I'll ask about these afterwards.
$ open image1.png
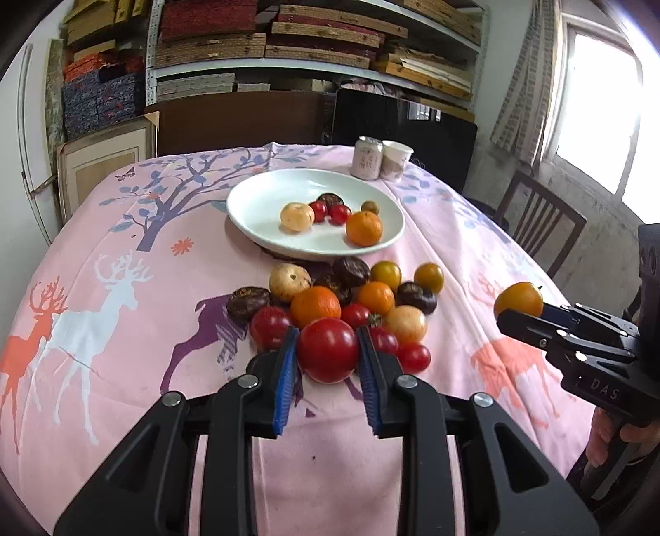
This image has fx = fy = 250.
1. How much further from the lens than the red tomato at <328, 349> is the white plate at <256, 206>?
Approx. 26.2 cm.
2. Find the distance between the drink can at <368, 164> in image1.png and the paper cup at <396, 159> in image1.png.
Approx. 6.9 cm.
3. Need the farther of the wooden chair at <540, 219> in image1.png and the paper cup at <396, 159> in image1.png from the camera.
The wooden chair.
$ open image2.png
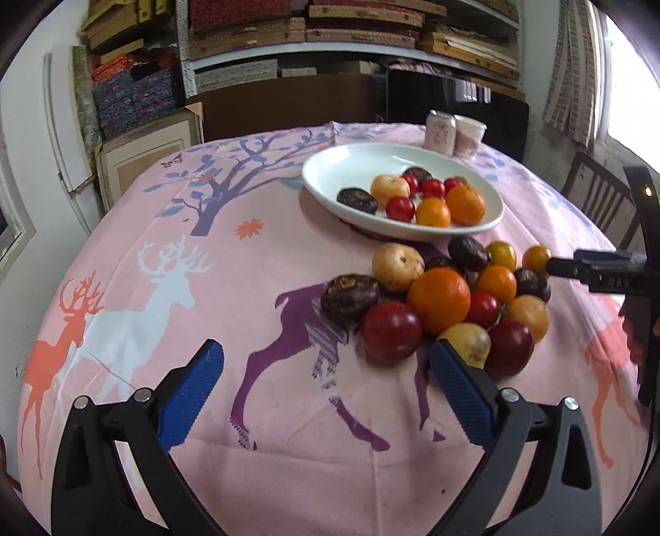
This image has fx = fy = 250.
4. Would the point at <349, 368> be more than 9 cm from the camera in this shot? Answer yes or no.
Yes.
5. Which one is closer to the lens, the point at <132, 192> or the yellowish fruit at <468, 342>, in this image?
The yellowish fruit at <468, 342>.
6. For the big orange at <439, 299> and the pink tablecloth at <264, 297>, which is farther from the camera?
The pink tablecloth.
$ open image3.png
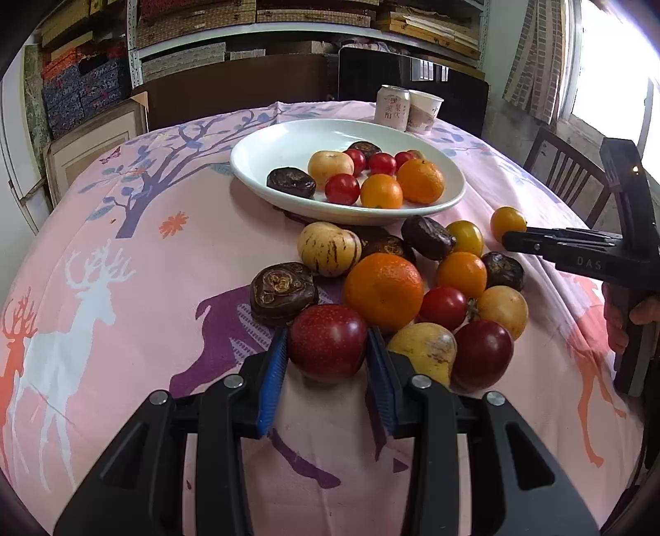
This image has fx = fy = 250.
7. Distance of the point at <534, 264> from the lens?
Approx. 19.1 cm.
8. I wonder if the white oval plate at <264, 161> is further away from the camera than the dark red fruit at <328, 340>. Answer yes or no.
Yes.
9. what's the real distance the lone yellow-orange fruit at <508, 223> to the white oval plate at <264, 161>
Approx. 26.1 cm.
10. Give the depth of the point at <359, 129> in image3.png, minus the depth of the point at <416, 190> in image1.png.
-18.3 cm.
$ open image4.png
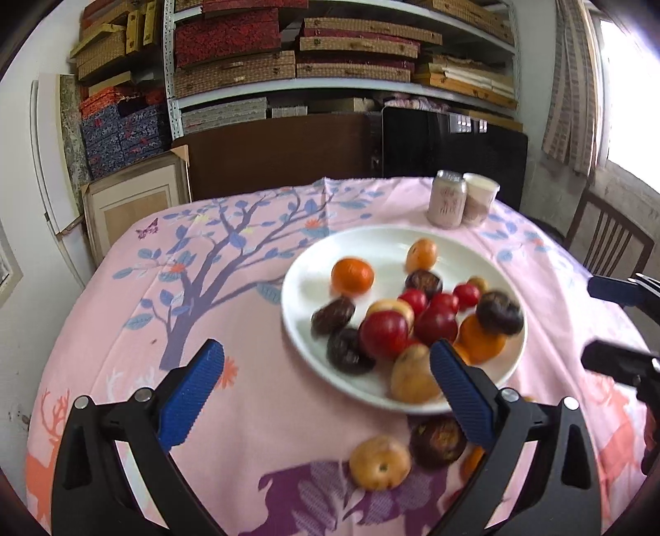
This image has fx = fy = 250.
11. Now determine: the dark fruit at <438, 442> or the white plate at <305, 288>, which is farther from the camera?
The white plate.
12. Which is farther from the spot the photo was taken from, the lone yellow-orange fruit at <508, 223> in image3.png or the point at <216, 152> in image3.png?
The point at <216, 152> in image3.png.
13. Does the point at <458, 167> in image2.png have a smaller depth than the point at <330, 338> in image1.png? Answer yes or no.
No.
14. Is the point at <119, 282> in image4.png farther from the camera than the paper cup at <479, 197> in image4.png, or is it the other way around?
The paper cup at <479, 197> in image4.png.
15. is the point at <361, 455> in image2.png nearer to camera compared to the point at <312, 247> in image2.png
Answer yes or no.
Yes.
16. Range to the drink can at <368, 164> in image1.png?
Approx. 51.1 cm.
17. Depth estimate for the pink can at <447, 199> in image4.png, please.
Approx. 37.7 cm.
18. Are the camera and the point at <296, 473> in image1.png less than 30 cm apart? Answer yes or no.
Yes.
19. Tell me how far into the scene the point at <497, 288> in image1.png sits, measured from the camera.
Approx. 31.5 cm.
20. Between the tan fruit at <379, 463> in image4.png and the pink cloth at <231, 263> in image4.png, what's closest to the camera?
The tan fruit.
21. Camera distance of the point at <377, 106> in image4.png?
Approx. 106.3 cm.
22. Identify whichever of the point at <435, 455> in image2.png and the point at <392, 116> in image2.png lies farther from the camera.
The point at <392, 116> in image2.png.
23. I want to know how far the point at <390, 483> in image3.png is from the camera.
Approx. 8.9 cm.
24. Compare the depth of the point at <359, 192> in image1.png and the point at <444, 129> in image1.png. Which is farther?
The point at <444, 129> in image1.png.
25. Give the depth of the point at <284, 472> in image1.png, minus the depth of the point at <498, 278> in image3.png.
-2.5 cm.
